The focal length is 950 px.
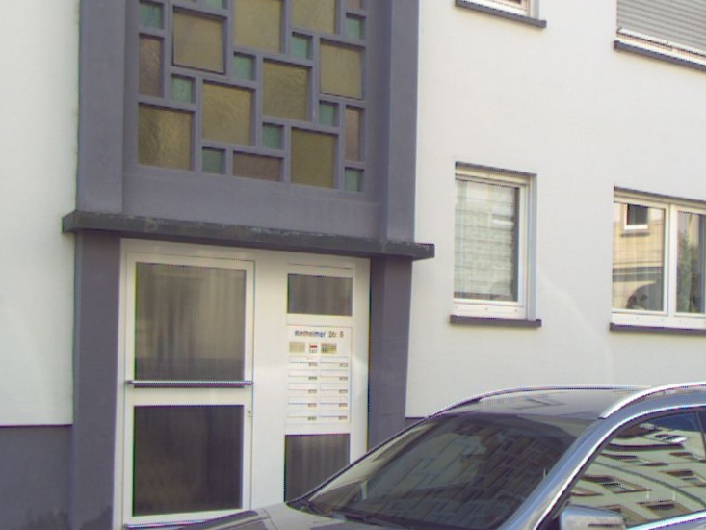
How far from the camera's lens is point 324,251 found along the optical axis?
8.15m

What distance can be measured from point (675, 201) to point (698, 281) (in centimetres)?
92

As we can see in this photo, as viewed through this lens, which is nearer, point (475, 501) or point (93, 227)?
point (475, 501)

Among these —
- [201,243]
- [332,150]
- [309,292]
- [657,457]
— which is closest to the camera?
[657,457]

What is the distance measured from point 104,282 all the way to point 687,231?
707cm

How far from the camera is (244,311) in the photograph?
7.75 meters

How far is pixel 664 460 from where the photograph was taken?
12.5 feet

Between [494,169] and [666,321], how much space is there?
8.68 ft

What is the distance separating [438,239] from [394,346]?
1118 millimetres

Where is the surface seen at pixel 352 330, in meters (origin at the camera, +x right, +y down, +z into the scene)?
(0.00, 0.55, 8.27)

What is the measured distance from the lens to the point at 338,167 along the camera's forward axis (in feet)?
27.5

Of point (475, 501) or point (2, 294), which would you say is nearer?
point (475, 501)

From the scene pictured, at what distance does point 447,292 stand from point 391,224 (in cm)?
109

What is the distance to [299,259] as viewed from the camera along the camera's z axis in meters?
8.07

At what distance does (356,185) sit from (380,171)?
24 centimetres

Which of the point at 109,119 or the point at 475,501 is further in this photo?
the point at 109,119

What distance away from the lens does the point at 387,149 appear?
8.21 metres

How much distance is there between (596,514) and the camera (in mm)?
4090

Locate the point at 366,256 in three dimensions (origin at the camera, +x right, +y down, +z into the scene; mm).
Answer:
(122, -59, 8336)

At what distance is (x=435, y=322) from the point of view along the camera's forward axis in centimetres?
862

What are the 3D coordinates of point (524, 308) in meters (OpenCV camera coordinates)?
(1.69, 0.41, 9.23)

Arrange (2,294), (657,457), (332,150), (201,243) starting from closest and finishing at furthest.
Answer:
1. (657,457)
2. (2,294)
3. (201,243)
4. (332,150)

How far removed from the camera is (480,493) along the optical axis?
190 inches
